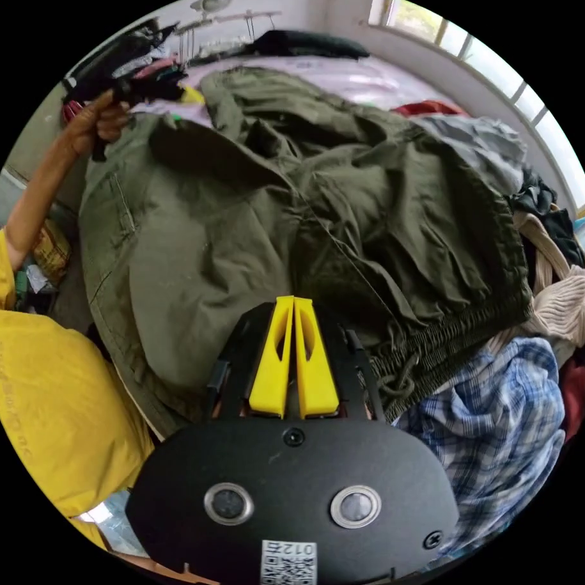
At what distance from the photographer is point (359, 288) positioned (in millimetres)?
163

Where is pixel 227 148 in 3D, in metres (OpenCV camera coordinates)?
(-0.082, -0.187, 0.179)

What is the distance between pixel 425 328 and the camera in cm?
15.7

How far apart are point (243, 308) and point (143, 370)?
14.5cm

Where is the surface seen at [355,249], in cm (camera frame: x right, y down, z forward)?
(6.5, -4.5, 17.4)

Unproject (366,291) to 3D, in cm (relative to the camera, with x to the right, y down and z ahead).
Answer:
(7.0, -0.2, 16.2)

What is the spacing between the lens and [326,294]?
17.2 centimetres

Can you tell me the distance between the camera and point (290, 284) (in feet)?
0.59

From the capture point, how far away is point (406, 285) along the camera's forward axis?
168 millimetres

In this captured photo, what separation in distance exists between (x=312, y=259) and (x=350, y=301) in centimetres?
5.5

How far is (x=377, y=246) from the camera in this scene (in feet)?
0.58

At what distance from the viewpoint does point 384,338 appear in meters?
0.16

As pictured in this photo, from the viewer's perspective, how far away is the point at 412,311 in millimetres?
162

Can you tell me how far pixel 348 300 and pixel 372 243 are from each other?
0.225 feet

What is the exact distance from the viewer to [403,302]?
0.16 m
